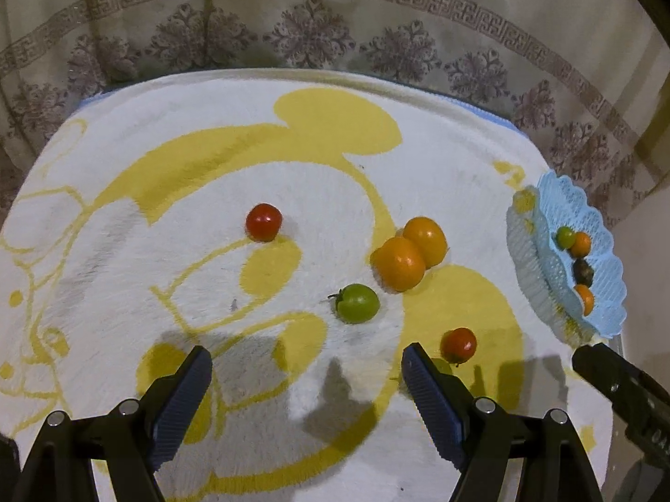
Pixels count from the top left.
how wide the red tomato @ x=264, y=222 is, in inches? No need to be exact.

1 inch

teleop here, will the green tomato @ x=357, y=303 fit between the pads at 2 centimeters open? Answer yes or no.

No

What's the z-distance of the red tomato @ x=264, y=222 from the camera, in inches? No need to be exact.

Its depth is about 8 inches.

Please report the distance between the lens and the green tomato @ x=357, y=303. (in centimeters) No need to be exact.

The green tomato @ x=357, y=303 sits about 19 centimeters away.

